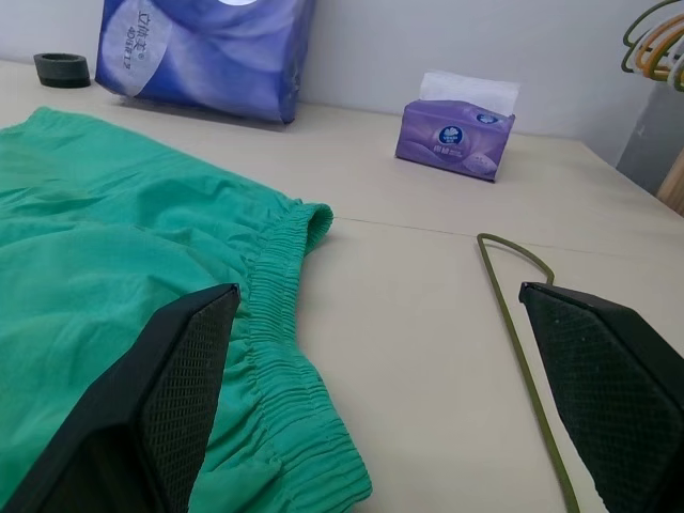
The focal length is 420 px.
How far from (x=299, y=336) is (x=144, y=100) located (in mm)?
483

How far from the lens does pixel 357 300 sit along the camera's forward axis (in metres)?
0.257

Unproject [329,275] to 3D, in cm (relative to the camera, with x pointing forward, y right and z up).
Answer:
(27.7, -0.4, -1.2)

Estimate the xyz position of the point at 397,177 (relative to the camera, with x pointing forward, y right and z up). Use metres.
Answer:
(0.444, 0.064, 0.083)

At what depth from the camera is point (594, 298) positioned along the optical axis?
0.276 feet

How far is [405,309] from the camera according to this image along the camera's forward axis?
255 mm

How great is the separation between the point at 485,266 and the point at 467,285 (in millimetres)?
35

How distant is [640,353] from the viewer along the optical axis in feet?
0.218

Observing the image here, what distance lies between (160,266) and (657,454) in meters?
0.206

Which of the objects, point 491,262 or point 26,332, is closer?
point 26,332

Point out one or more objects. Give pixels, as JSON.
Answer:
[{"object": "hanger wire", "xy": [518, 345]}]

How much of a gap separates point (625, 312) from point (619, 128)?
29.21 inches

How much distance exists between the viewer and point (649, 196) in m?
0.500

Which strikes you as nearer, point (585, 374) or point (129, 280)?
point (585, 374)

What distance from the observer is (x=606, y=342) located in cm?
7.2

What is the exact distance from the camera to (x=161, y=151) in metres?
0.356

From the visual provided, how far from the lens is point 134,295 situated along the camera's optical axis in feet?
0.582

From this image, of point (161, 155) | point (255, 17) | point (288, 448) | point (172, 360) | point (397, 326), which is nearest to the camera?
point (172, 360)
